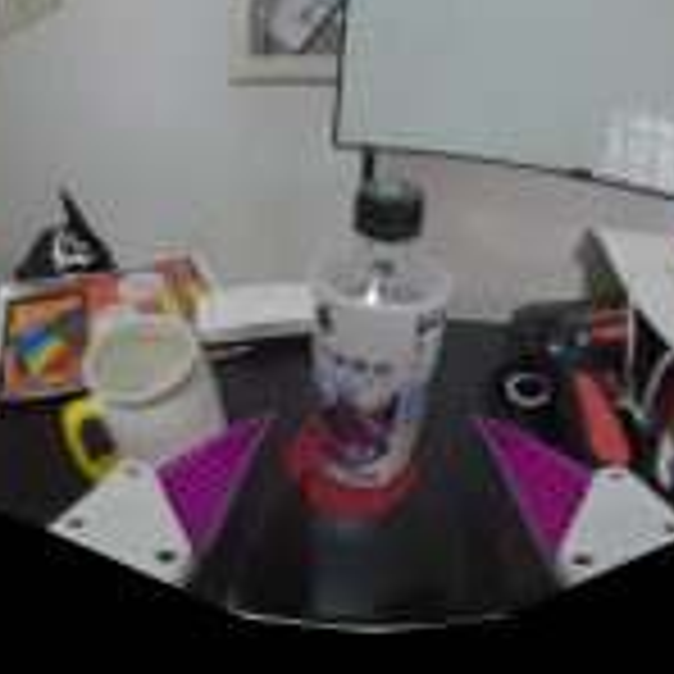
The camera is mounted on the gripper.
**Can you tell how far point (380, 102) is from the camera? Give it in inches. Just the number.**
20.8

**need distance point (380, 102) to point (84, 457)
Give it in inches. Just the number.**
23.1

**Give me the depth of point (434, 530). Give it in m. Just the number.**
0.234

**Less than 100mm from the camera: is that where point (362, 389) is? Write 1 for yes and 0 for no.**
0

